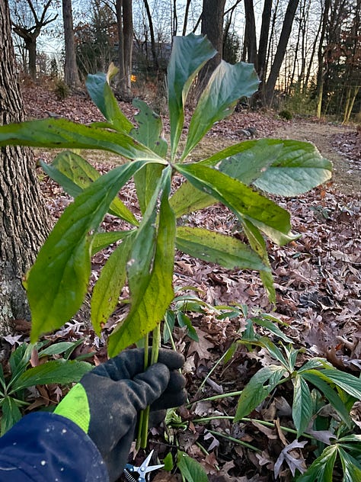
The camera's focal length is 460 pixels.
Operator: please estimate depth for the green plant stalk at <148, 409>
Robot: 0.585 m
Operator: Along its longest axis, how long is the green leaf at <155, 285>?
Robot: 0.176 m
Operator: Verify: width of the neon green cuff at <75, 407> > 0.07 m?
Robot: nope
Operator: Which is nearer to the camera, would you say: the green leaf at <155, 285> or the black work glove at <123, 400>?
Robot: the green leaf
